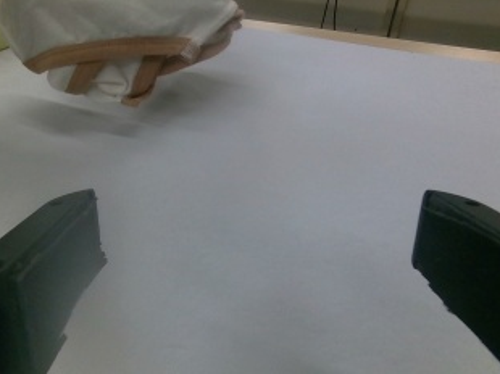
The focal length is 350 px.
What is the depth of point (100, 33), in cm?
21.0
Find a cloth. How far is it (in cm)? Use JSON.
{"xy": [108, 37], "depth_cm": 21.0}
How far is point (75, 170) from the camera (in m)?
0.23
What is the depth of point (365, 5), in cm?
126.6
